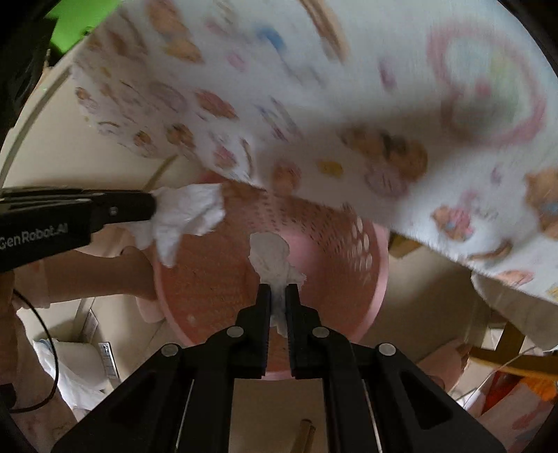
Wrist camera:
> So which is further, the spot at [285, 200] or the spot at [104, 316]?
The spot at [104, 316] is the farther one.
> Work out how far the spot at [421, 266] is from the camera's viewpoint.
I'd estimate 35.9 centimeters.
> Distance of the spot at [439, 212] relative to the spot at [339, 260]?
The distance is about 26.3 centimeters.
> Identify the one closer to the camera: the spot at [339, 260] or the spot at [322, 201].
the spot at [322, 201]
